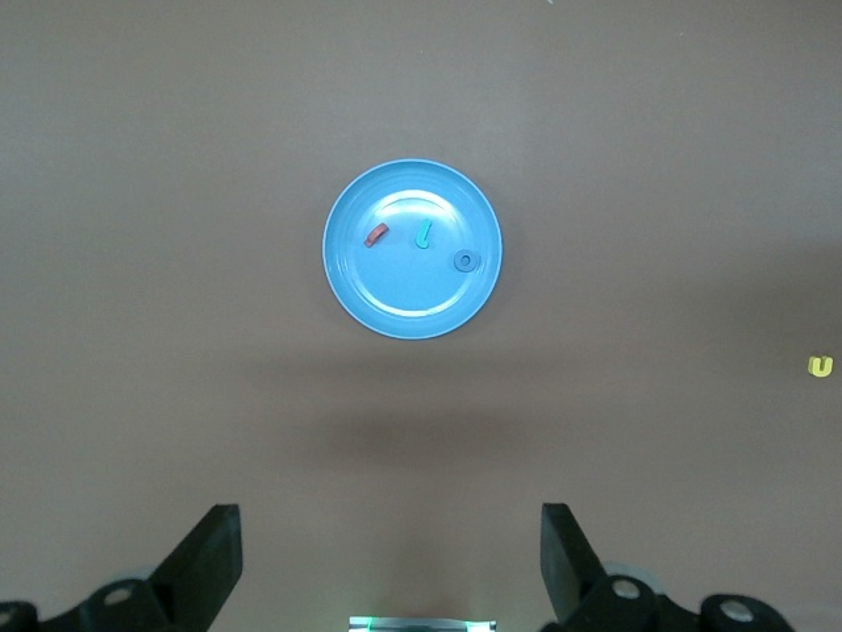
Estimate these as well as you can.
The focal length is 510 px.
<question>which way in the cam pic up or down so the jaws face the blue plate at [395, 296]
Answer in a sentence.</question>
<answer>For the jaws to point directly at the blue plate at [395, 296], the camera frame direction is up.</answer>
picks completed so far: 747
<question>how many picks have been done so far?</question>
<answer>747 picks have been completed so far.</answer>
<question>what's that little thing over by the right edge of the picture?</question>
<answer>it's a small yellow piece shaped like the letter u.</answer>
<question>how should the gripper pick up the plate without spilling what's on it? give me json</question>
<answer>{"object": "plate", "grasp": "grip the rim gently", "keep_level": true, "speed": "slow"}</answer>
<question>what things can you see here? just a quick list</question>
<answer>a plate, three small pieces on it, a yellow u-shaped piece, gripper jaws</answer>
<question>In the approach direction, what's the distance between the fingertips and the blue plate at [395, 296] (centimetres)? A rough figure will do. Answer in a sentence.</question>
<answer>Projected onto the approach axis, the distance from the fingertips to the blue plate at [395, 296] comes to 43 centimetres.</answer>
